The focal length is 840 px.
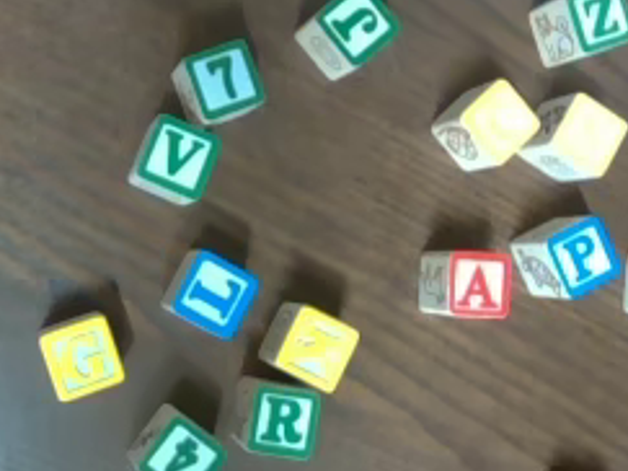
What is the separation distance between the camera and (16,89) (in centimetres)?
36.9

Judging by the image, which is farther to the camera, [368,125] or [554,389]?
[554,389]

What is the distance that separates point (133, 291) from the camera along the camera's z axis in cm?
38.4

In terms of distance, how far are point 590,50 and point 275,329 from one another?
0.198 metres

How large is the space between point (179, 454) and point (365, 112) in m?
0.186

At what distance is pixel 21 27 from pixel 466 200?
0.759 feet

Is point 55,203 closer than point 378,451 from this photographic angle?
Yes

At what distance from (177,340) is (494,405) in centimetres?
16.3

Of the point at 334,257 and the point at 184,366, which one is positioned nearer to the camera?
the point at 184,366

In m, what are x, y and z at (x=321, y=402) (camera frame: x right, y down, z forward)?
(0.002, 0.080, 0.413)

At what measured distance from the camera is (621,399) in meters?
0.466

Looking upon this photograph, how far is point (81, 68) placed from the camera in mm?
379

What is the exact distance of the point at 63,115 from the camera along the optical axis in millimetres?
376

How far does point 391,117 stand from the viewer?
42.9 centimetres

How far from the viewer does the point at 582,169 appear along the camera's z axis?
43.0 cm

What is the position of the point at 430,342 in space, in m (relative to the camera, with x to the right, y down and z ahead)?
(0.054, 0.053, 0.433)

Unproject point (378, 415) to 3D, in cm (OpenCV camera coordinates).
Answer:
(2.9, 8.7, 42.3)

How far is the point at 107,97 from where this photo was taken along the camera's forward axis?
15.08 inches

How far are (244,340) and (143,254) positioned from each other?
63 millimetres

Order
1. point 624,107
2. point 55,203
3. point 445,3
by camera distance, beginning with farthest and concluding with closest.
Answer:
1. point 624,107
2. point 445,3
3. point 55,203

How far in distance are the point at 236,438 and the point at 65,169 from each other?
14.8cm

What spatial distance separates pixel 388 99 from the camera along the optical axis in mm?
429

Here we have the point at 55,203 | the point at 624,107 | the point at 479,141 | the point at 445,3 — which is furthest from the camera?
the point at 624,107
